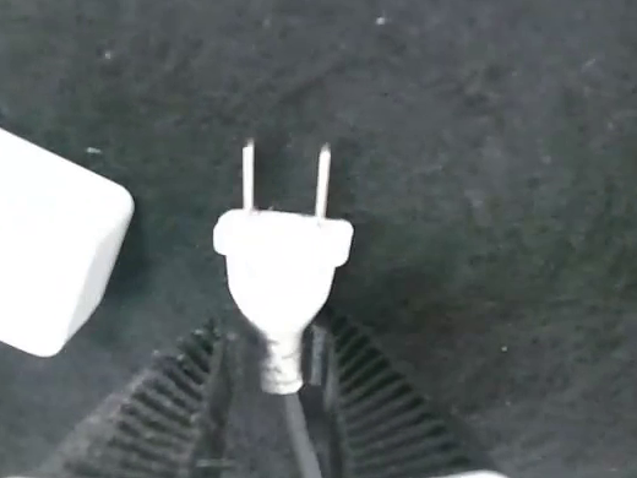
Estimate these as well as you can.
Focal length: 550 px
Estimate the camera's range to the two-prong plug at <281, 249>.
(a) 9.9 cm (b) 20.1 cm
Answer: a
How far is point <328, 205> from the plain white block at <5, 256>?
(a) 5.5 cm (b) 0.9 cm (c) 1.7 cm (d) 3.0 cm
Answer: a
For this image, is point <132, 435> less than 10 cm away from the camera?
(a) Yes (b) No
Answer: a
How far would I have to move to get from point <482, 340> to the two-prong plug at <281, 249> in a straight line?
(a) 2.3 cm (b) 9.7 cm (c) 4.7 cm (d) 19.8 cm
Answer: c
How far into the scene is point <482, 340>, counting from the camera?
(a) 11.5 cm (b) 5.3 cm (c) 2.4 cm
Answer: a
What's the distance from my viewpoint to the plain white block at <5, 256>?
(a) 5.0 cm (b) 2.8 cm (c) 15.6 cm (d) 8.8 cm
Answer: d
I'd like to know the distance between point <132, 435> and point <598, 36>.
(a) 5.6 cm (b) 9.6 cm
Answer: b
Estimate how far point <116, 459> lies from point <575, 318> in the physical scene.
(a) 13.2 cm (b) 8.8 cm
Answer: b
